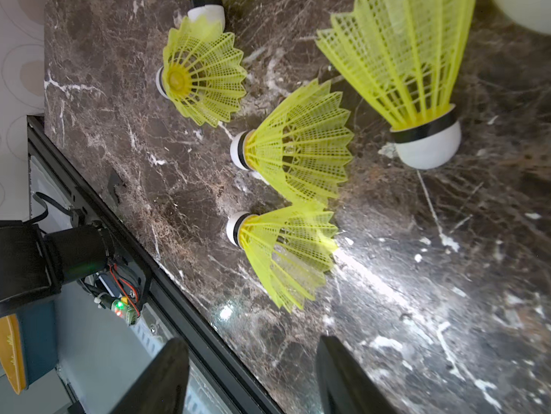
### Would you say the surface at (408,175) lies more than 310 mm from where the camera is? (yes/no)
no

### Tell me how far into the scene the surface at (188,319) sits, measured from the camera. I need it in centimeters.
27.7

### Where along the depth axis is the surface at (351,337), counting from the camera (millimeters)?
183

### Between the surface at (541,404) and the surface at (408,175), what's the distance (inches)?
4.9

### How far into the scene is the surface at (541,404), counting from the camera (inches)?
5.5

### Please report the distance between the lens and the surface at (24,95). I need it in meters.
0.408

